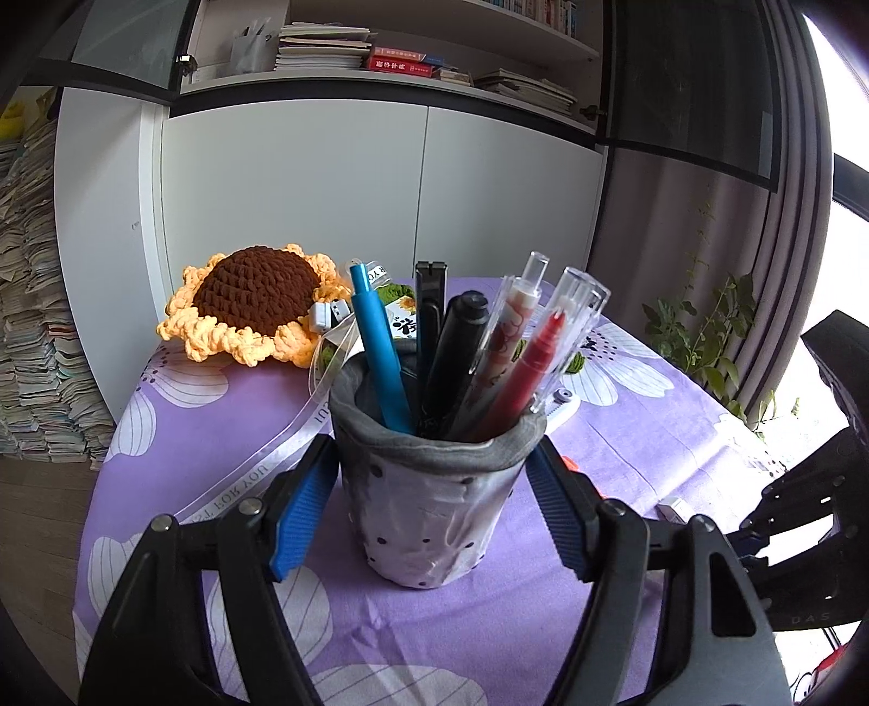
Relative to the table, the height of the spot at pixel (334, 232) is 1.6 in.
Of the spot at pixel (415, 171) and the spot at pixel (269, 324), the spot at pixel (269, 324) is lower.
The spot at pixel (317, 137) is 9.0 in above the table.
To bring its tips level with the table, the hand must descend 2.6 in.
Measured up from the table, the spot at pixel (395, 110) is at 11.4 in.
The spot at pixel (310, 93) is 12.7 in above the table.
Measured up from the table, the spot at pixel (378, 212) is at 3.1 in.
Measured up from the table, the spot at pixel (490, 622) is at 0.0 in.
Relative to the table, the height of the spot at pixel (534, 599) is 0.0 in.
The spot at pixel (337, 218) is 2.7 in above the table.
